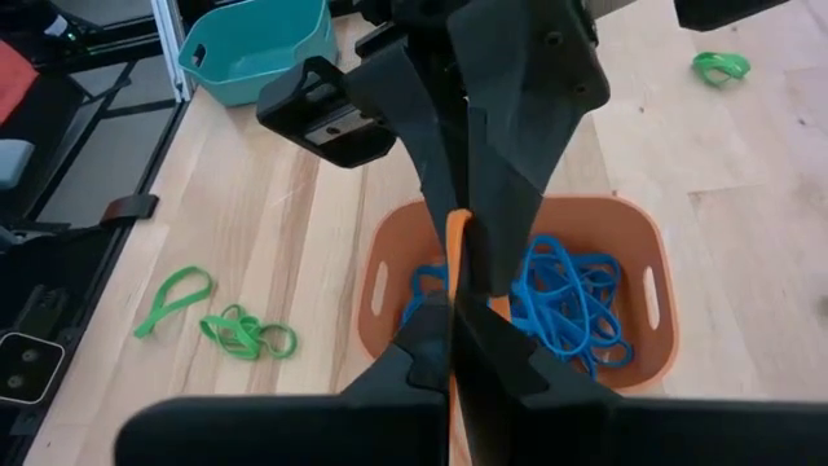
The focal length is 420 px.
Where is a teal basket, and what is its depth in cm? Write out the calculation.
Pixel: (254, 36)
Edge pixels: (184, 69), (331, 29)
Apparent size = √((331 - 184)² + (69 - 29)²) = 152 px
True size ≈ 15.7 cm
Distance from the camera = focal length × true size / apparent size = 420 × 15.7 / 152 = 43.4 cm
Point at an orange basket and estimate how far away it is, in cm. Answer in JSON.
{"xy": [597, 224], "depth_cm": 24.3}
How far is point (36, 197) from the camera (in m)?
1.776
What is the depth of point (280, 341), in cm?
29.4
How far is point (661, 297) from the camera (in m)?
0.202
